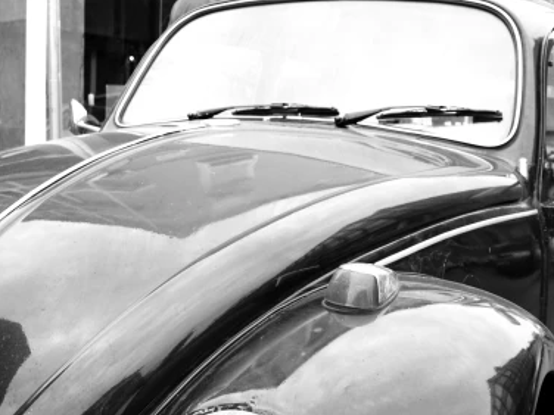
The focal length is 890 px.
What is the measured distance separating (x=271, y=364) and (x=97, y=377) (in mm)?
269

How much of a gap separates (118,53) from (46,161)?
5.71m

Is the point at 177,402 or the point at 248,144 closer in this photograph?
the point at 177,402

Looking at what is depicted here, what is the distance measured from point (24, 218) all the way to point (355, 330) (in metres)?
0.69

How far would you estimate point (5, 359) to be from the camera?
4.63 ft

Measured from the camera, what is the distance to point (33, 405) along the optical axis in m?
1.35

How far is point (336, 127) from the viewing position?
7.82ft

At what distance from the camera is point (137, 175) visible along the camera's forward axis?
1.86 meters

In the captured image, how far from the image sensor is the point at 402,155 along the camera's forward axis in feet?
7.19

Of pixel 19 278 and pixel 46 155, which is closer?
pixel 19 278

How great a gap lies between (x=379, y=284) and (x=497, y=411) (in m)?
0.29

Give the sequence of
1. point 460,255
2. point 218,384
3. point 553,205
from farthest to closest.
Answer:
point 553,205 > point 460,255 > point 218,384

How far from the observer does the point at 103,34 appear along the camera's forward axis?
7.35m

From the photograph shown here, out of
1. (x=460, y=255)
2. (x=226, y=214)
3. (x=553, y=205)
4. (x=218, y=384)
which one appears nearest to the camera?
(x=218, y=384)

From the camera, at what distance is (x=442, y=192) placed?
2022mm

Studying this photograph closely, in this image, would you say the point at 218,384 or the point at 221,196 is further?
the point at 221,196

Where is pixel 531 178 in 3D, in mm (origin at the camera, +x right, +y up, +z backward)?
(681, 77, -2399)

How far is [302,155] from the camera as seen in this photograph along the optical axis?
2.04 m

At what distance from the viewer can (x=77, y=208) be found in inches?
67.6

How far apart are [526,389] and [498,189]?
850mm

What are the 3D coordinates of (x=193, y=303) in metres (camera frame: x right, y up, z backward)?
(-0.14, -0.16, -1.46)

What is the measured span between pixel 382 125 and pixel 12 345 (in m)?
1.32

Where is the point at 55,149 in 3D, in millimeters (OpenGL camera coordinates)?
(-534, 140, -2139)
